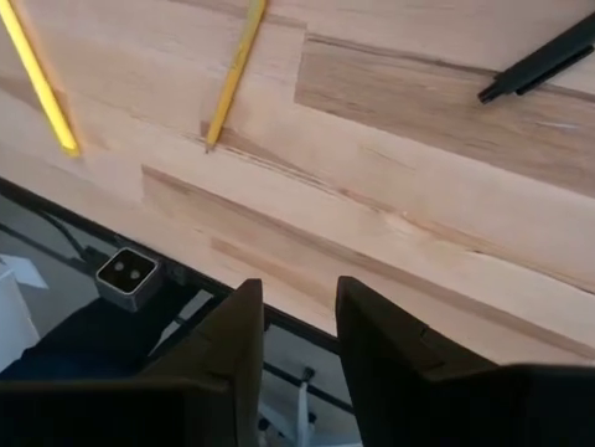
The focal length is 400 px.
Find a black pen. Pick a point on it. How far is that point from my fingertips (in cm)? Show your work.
Where the fingertips would meet: pixel (297, 293), depth ≈ 10.9 cm
Black pen: pixel (562, 60), depth ≈ 16.4 cm
Forward = object depth - fingertip depth = 16.4 - 10.9 = 5.5 cm
Right of the fingertips ≈ 11.5 cm
Down from the fingertips ≈ -8.6 cm
Total distance = sqrt(forward^2 + right^2 + down^2) = sqrt(5.5^2 + 11.5^2 + (-8.6)^2) = 15.4 cm
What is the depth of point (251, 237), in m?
0.31
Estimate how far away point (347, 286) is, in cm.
9.6
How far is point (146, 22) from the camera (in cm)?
24.7
